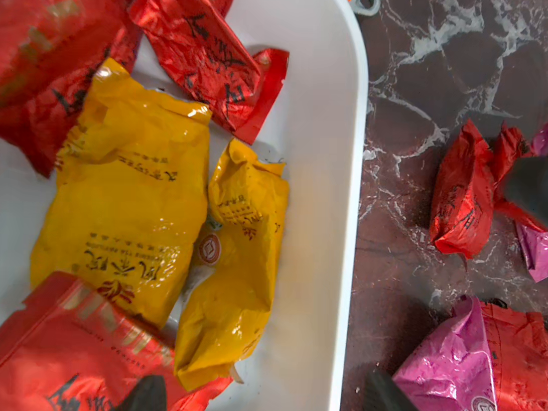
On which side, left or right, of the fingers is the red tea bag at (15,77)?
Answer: left
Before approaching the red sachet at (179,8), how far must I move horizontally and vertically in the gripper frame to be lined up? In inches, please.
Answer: left 1.4 in; up 3.6 in
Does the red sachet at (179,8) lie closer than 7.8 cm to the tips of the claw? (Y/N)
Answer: N
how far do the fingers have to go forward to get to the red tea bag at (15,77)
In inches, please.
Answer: around 2.2 in
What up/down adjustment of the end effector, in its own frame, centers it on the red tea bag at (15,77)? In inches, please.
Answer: up 2.8 in
